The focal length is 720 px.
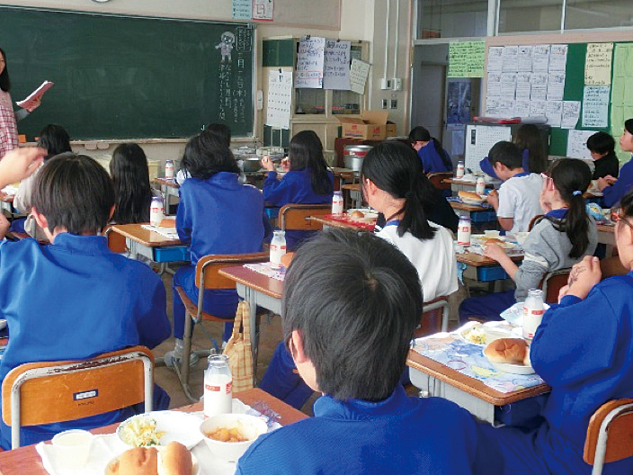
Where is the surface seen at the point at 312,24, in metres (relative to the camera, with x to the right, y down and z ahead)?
(-0.05, -2.57, 8.65)

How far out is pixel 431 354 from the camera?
2.28 m

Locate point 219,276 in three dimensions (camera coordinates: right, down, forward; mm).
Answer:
(-457, 184, 3411)

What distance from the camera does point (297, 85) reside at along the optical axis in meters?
8.42

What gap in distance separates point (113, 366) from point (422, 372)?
0.91 metres

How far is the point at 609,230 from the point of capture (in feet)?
15.7

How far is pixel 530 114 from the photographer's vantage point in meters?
7.87

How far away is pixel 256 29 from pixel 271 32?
0.22 meters

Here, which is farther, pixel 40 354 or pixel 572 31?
pixel 572 31

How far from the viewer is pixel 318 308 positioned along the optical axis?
1065 millimetres

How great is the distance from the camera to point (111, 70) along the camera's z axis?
727cm

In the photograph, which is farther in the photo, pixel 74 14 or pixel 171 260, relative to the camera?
pixel 74 14

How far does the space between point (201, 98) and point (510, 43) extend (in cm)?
343

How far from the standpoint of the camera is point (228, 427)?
5.32ft

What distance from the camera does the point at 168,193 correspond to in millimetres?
6453

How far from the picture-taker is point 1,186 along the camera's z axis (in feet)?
6.71

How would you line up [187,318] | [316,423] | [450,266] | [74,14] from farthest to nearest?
1. [74,14]
2. [187,318]
3. [450,266]
4. [316,423]

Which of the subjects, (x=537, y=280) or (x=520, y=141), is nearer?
(x=537, y=280)

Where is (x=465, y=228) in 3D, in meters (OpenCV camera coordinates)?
(0.81, -0.05, 3.99)

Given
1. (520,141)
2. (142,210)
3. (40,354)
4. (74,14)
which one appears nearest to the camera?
(40,354)

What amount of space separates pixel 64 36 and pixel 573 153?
5281 mm

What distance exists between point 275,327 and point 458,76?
485 centimetres

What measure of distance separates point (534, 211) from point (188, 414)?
357 cm
